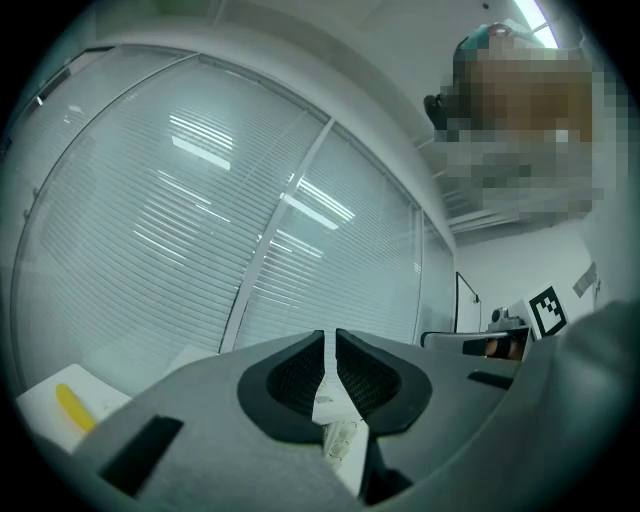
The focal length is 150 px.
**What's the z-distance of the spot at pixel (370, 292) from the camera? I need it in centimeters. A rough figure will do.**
From the viewpoint of this photo, the spot at pixel (370, 292) is 74 cm away.

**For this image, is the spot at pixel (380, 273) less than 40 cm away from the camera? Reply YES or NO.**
NO

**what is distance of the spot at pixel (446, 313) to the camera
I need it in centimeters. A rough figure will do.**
From where the picture was taken, the spot at pixel (446, 313) is about 137 cm away.

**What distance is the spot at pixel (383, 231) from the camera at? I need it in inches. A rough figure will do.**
The spot at pixel (383, 231) sits 35 in from the camera.

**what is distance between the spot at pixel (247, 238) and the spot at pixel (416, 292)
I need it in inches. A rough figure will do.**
The distance of the spot at pixel (247, 238) from the spot at pixel (416, 292) is about 45 in.

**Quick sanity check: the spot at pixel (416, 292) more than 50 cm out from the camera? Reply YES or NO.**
YES

